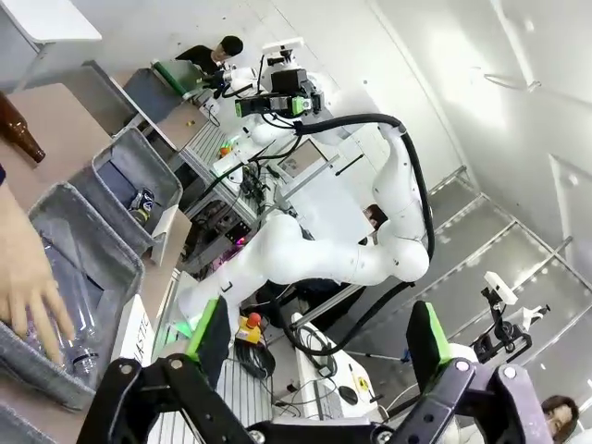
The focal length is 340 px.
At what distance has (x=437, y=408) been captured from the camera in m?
0.075

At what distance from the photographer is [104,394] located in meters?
0.082

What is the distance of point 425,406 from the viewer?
0.252ft

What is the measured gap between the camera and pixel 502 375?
8.2cm

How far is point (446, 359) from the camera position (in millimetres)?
98

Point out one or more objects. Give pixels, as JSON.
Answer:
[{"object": "dark can", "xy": [143, 198]}]

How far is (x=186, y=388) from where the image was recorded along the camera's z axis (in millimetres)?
87

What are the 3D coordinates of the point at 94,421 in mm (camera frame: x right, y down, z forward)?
(-54, 53, 71)

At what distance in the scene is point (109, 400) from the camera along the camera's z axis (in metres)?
0.079

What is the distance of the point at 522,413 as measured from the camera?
2.63 inches

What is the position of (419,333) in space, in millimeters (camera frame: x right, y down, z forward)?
(54, 43, 126)
